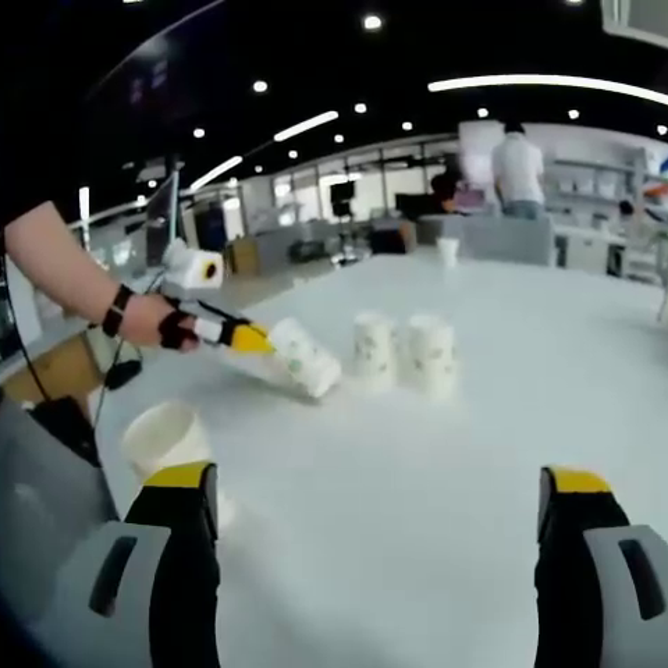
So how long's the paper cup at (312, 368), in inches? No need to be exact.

Approximately 4 inches

